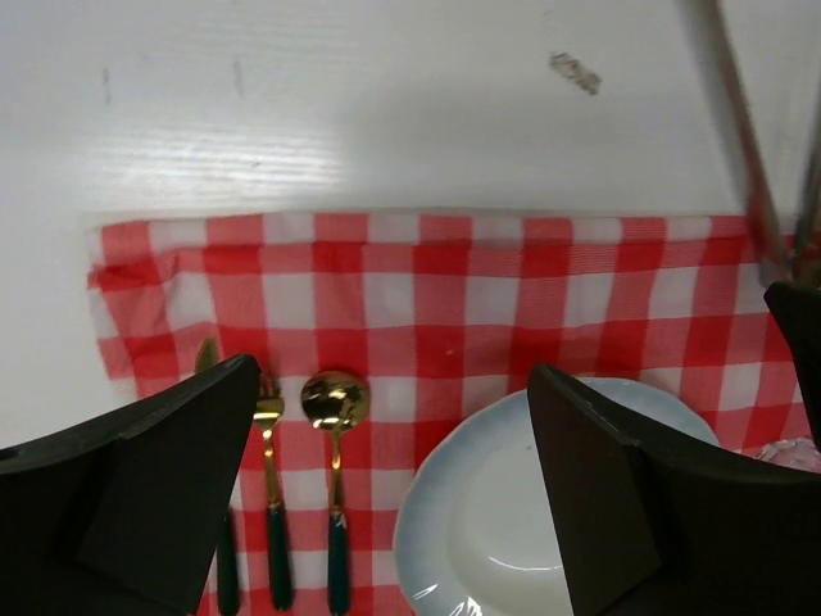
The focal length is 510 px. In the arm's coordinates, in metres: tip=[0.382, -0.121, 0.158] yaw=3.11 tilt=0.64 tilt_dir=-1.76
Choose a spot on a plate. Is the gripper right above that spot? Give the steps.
Plate: pixel (475, 538)
Spot straight below the gripper: (373, 284)
Offset right in the image ≈ 0.063 m
Offset up in the image ≈ -0.170 m
Image right, in the arm's axes = (cos(yaw), sin(yaw)) = (cos(3.11), sin(3.11)) = (-1.000, 0.032)
Image up, in the arm's axes = (-sin(yaw), cos(yaw)) = (-0.032, -1.000)
Move = offset right × image right + offset up × image up = 0.063 × (-1.000, 0.032) + (-0.170) × (-0.032, -1.000) = (-0.058, 0.172) m
Target = tip + move = (0.382, -0.121) + (-0.058, 0.172) = (0.324, 0.051) m
Distance to move = √((-0.058)² + 0.172²) = 0.182 m
Lined up (within 0.02 m)? 0.182 ≥ 0.02, so no
